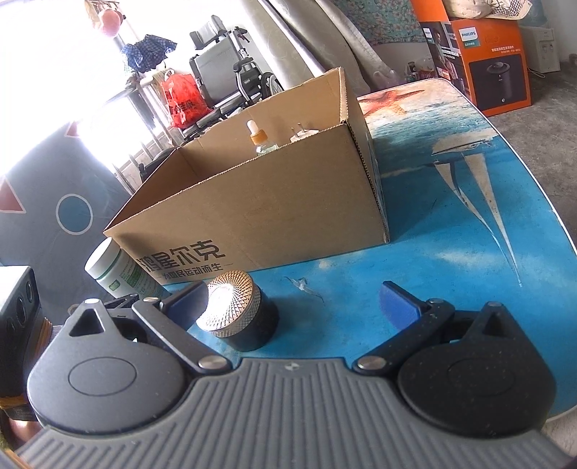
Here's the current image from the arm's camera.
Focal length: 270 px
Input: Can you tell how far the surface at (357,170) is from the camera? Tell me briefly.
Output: 7.1 inches, roughly.
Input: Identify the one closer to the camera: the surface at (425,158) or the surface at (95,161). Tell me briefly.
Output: the surface at (425,158)
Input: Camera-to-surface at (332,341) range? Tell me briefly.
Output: Somewhere near 7.1 inches.
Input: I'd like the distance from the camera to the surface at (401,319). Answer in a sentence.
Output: It's roughly 4.1 inches from the lens.
